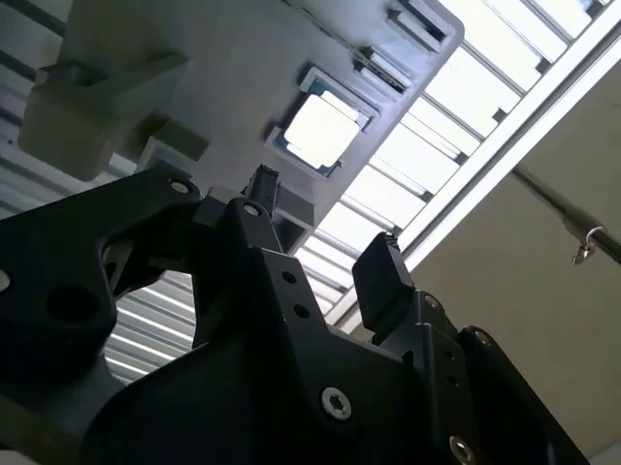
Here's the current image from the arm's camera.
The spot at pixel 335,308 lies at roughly 0.379m from the camera.
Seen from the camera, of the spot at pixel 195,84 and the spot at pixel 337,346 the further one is the spot at pixel 195,84.
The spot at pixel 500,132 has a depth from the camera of 0.289m.
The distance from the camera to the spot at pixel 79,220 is 0.077m.
